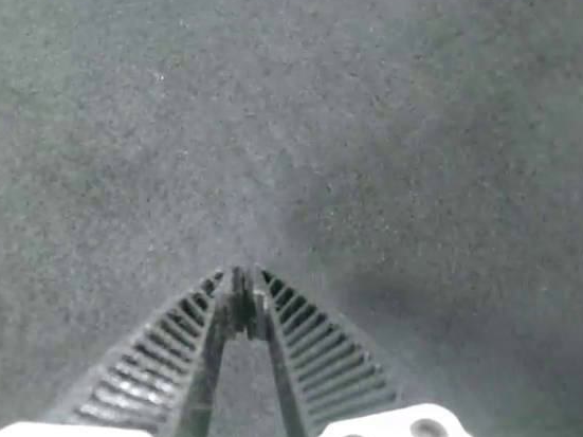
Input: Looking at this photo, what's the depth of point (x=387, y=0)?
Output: 6.4 in
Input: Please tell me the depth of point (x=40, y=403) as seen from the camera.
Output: 6.4 in
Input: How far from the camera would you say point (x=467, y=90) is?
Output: 6.1 in
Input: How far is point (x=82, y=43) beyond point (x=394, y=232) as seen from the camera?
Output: 1.0 in
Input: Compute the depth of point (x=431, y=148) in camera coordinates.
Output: 6.1 in
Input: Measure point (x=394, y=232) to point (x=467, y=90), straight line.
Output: 2.0 in
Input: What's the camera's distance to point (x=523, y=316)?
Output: 5.7 in
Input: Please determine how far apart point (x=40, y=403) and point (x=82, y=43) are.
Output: 5.1 in
